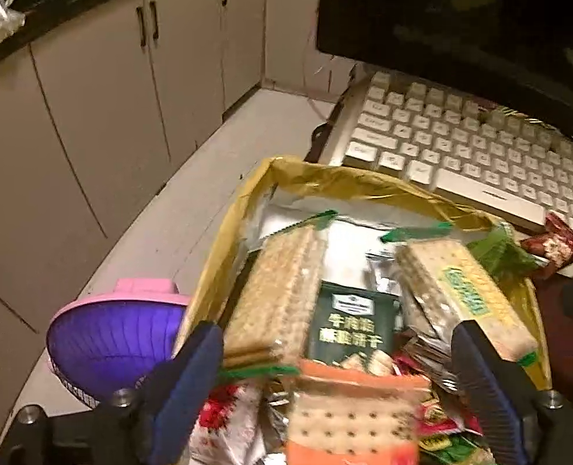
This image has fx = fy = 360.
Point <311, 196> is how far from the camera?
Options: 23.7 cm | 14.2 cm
23.7 cm
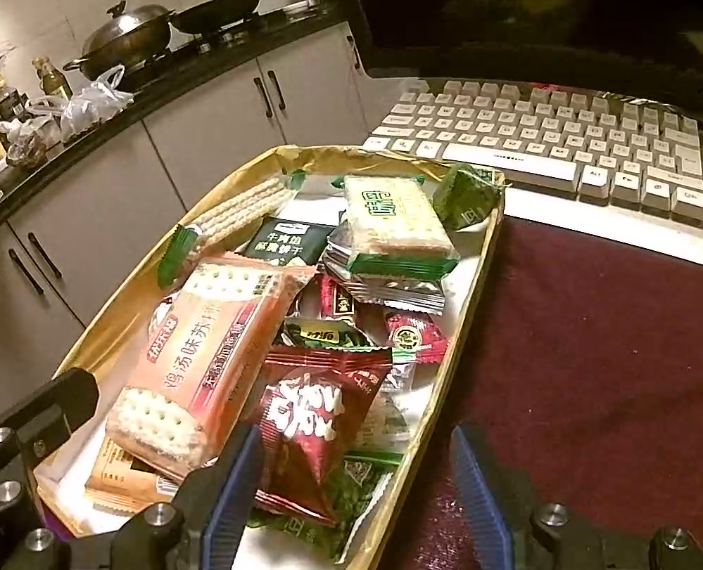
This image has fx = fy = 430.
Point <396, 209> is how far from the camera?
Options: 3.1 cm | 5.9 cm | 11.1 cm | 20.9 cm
20.9 cm
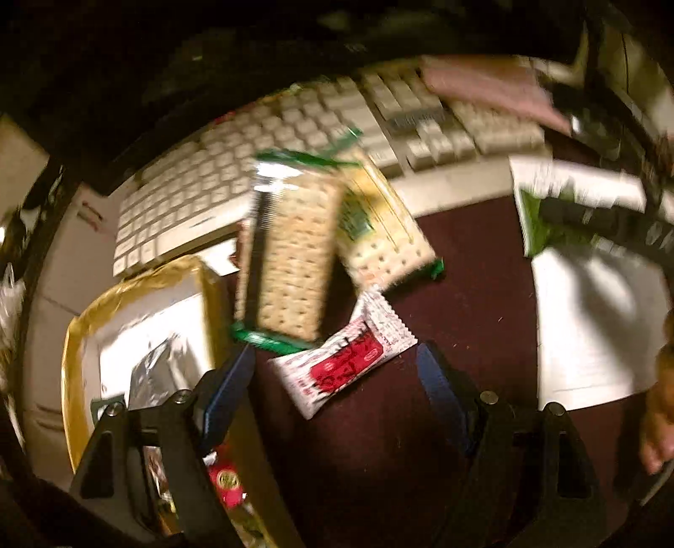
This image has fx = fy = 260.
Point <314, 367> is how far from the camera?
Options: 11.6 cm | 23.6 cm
11.6 cm
